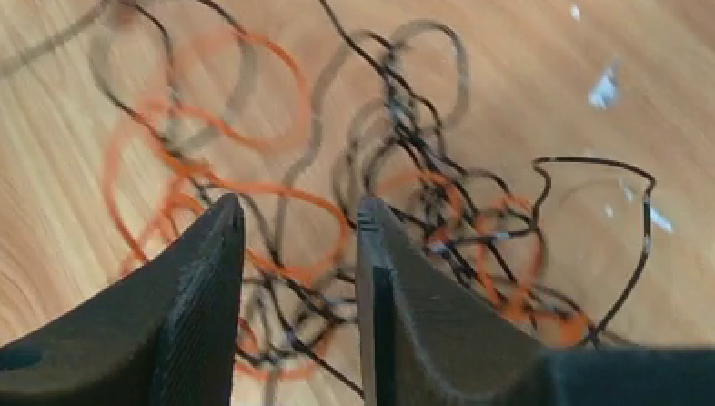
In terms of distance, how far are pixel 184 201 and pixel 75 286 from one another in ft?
0.15

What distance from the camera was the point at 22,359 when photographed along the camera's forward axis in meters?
0.07

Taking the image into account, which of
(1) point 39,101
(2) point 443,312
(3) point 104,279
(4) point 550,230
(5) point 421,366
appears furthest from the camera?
(1) point 39,101

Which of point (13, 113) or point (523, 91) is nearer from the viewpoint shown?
point (523, 91)

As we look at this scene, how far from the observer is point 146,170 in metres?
0.27

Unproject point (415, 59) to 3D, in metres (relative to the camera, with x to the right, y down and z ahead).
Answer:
(0.019, -0.047, 0.254)

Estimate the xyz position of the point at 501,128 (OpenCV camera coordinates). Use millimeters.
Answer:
(44, -23, 241)

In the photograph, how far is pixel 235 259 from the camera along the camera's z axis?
0.13m

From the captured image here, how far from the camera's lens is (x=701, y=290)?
0.22m

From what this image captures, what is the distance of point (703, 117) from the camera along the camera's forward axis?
22.8cm

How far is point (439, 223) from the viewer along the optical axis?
23.7cm

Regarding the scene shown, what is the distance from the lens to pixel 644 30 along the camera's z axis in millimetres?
239

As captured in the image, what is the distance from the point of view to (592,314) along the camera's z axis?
0.22m

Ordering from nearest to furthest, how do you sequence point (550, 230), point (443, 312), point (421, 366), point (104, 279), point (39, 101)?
point (421, 366) < point (443, 312) < point (550, 230) < point (104, 279) < point (39, 101)

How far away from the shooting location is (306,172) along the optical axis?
0.25 metres

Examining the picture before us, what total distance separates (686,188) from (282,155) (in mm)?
122

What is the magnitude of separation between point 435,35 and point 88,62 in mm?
129

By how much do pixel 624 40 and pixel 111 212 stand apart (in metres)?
0.17

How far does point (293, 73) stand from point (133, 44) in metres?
0.07

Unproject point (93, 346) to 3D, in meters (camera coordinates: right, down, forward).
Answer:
(-0.027, 0.014, 0.080)

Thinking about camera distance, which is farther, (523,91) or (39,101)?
(39,101)

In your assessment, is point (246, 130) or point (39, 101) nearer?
point (246, 130)

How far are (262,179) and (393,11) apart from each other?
0.235 ft
